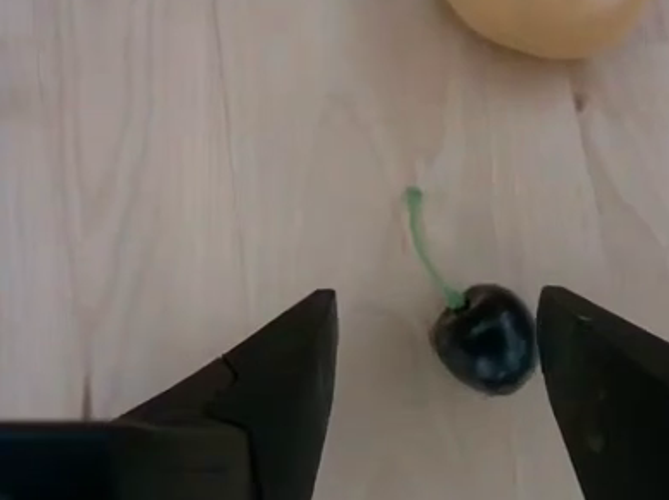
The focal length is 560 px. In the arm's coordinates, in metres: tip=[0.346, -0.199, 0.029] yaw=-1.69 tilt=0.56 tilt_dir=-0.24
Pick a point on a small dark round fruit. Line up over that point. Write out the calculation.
Small dark round fruit: at (482, 334)
Spot straight below the gripper: (405, 322)
Offset right in the image: about 0.016 m
Offset up in the image: about -0.003 m
Image right, in the arm's axes = (cos(yaw), sin(yaw)) = (cos(-1.69), sin(-1.69)) = (-0.119, -0.993)
Image up, in the arm's axes = (-sin(yaw), cos(yaw)) = (0.993, -0.119)
Move = offset right * image right + offset up * image up = 0.016 * (-0.119, -0.993) + (-0.003) * (0.993, -0.119) = (-0.005, -0.016) m
New position = tip + move = (0.346, -0.199) + (-0.005, -0.016) = (0.341, -0.215) m
Distance to move = sqrt((-0.005)^2 + (-0.016)^2) = 0.017 m
Lined up before the move (within 0.02 m)? 0.017 < 0.02, so yes
